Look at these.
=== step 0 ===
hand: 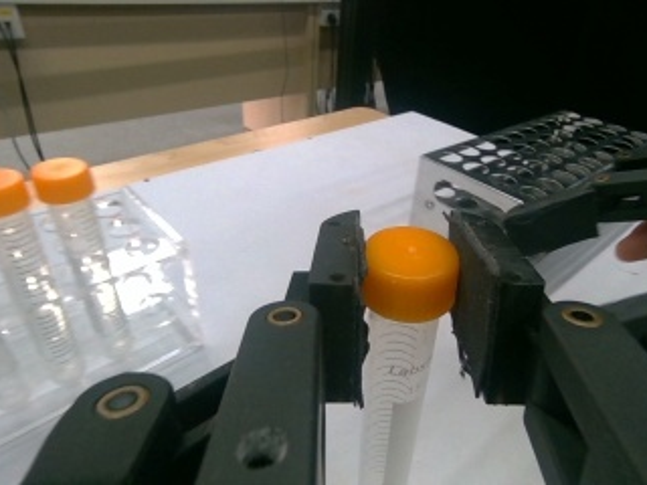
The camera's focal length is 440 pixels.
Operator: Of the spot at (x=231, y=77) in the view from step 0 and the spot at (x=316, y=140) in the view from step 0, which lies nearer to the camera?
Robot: The spot at (x=316, y=140) in the view from step 0
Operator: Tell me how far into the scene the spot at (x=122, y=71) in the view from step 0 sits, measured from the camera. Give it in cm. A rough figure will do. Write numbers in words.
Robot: One hundred forty-four centimetres
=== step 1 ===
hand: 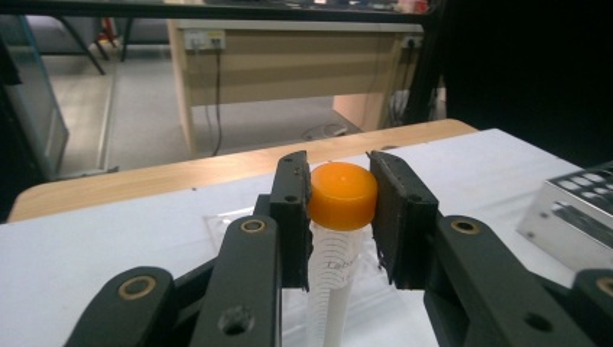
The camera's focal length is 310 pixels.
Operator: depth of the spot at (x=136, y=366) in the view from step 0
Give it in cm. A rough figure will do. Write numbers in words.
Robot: Twenty-five centimetres
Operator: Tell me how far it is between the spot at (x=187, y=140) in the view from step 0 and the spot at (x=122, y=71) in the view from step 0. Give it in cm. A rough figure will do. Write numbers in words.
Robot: Eighty centimetres
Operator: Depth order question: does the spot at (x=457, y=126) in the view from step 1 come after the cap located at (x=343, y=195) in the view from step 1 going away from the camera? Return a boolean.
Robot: True
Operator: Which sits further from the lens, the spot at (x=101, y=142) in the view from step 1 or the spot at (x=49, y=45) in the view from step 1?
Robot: The spot at (x=49, y=45) in the view from step 1
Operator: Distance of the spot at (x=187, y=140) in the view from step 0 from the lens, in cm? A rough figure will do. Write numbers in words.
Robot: Two hundred twenty-four centimetres
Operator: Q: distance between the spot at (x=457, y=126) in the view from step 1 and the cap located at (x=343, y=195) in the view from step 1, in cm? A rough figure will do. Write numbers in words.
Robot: Sixty-eight centimetres
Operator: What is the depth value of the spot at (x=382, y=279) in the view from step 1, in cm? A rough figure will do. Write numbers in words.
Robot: Thirty centimetres
